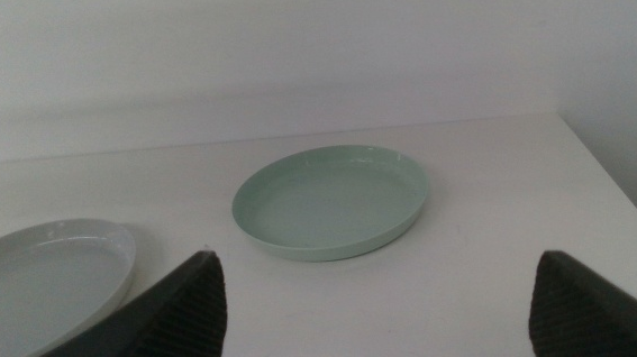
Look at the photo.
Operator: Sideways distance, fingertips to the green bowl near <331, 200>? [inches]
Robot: left by 1.0
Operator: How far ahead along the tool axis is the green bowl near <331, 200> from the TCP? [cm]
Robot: 34.4
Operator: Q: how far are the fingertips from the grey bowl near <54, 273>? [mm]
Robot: 411
